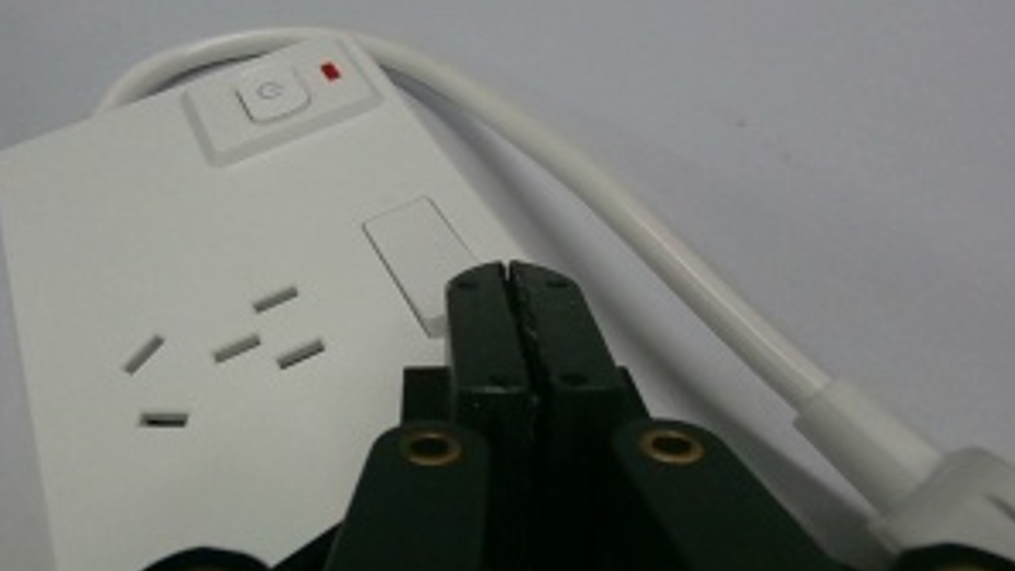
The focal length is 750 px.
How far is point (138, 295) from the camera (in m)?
0.129
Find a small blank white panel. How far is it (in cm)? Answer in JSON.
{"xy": [411, 261], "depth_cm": 12.8}
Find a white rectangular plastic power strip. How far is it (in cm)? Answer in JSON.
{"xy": [145, 367], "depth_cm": 12.0}
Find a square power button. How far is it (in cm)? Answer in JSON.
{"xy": [264, 104], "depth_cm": 15.5}
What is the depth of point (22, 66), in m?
0.220
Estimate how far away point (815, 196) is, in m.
0.163
